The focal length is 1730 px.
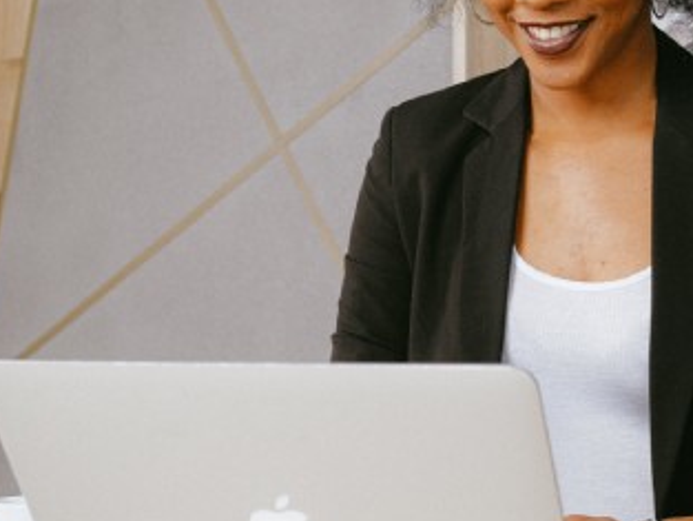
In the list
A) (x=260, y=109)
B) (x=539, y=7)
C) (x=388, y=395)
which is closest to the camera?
(x=388, y=395)

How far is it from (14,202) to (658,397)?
237 cm

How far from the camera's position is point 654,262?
1.60 metres

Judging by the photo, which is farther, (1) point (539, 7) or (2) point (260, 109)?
(2) point (260, 109)

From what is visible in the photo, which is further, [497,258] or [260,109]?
[260,109]

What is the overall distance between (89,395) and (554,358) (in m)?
0.73

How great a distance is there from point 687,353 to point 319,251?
1.60 m

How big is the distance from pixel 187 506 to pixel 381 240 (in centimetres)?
81

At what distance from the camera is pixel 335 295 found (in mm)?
3099

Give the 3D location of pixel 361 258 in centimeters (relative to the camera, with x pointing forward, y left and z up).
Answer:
(179, -2, 0)

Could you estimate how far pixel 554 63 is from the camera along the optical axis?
1.64 m

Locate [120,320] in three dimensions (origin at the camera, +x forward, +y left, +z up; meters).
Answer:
(3.47, 0.45, -0.12)

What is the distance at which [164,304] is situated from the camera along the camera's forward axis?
11.1 feet

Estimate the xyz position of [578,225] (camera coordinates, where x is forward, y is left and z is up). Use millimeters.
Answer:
(1692, -229, 35)

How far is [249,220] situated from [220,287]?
5.7 inches

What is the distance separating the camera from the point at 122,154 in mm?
3490

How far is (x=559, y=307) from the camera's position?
165 cm

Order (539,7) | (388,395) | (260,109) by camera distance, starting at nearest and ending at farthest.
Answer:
(388,395) < (539,7) < (260,109)

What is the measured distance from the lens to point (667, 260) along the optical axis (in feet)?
5.25

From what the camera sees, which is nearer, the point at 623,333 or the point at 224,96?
the point at 623,333

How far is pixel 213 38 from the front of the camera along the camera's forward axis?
3326 millimetres

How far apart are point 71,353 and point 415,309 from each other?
193 centimetres

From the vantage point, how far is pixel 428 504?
94 centimetres
